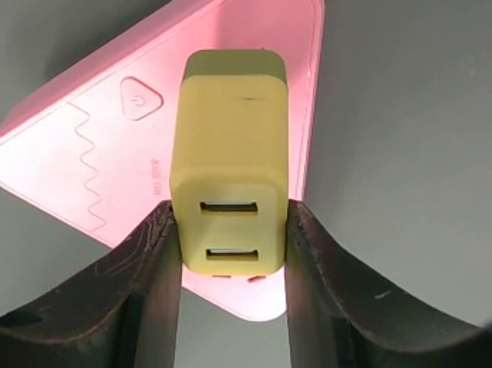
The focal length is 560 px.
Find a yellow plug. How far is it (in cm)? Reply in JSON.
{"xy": [229, 158], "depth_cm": 12.4}
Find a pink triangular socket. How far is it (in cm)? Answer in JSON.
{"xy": [81, 148], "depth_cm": 18.9}
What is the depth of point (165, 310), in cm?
9.6
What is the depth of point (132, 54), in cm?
16.9
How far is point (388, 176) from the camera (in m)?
0.22
